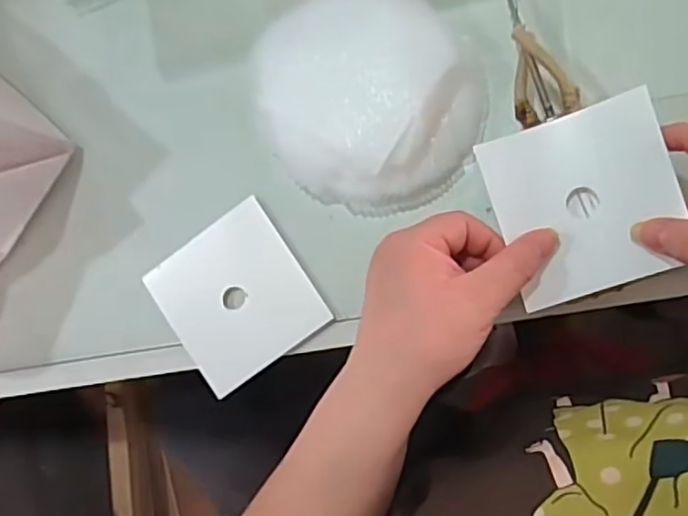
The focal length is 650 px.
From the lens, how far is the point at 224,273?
1.467ft

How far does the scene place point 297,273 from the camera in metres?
0.435

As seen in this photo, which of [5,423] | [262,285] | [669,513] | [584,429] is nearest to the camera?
[669,513]

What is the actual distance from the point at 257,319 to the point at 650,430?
0.255m

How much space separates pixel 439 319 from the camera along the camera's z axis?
30.9 cm

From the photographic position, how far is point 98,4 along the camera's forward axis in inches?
19.29

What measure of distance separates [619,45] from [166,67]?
303 mm

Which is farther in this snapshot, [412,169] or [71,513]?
[71,513]

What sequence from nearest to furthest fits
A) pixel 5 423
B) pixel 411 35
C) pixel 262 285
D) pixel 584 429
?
pixel 584 429 → pixel 411 35 → pixel 262 285 → pixel 5 423

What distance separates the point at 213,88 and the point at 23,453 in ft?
1.294

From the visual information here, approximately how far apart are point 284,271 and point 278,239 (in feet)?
0.071

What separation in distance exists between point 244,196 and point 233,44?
105mm

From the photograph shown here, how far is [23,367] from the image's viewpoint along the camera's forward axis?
0.479m

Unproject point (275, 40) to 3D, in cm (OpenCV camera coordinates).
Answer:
(-4.0, -13.1, 40.6)

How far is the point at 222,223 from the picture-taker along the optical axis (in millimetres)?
448

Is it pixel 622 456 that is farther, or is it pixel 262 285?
pixel 262 285

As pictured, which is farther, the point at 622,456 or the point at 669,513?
the point at 622,456

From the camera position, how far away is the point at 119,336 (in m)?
0.463

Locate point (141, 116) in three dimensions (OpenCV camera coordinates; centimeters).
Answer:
(-14.0, -9.9, 47.9)

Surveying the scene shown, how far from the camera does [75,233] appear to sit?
1.592 ft

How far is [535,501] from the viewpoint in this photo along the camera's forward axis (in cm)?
27.4

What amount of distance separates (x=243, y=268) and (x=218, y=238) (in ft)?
0.084

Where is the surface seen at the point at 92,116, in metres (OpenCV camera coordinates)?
(-0.176, -0.100, 0.487)
